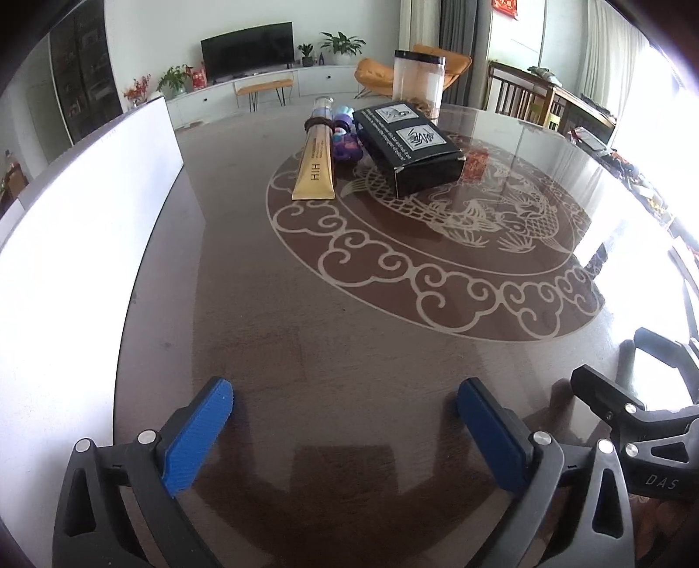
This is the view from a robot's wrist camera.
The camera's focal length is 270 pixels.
I need the depth offset of pixel <406, 96> relative to pixel <340, 132>, please. Give it in cm. A rough figure will do. Answer in a sentence.
Answer: With pixel <340, 132> set to zero depth, pixel <406, 96> sits at 10 cm.
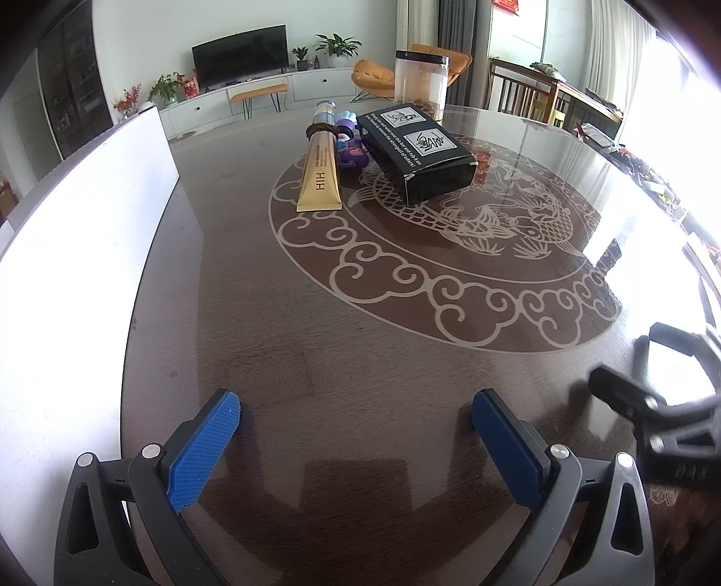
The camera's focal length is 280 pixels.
I need the depth offset of pixel <313, 203> relative to pixel <385, 346>, please. Give it in cm. A rough figure will do. Answer in a sentence.
Answer: With pixel <385, 346> set to zero depth, pixel <313, 203> sits at 6 cm.
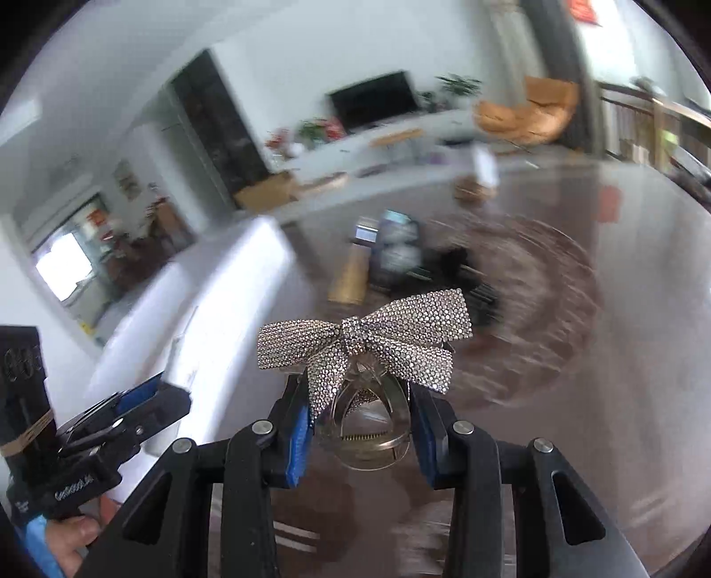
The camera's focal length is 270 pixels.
I need the depth offset of pixel <185, 118> relative to pixel <499, 276>, please. Give it in cm. A rough figure will do. Answer in a sentence.
Answer: With pixel <499, 276> set to zero depth, pixel <185, 118> sits at 222 cm.
